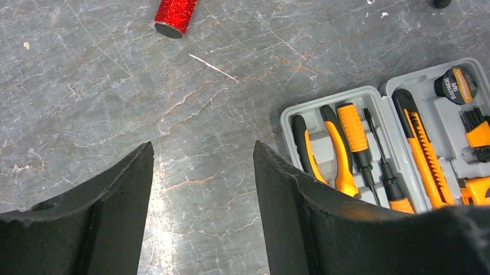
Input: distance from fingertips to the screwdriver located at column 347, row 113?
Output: 24.3 cm
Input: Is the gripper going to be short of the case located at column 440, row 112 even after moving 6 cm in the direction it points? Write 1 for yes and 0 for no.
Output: 1
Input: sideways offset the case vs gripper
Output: 27.5 cm to the right
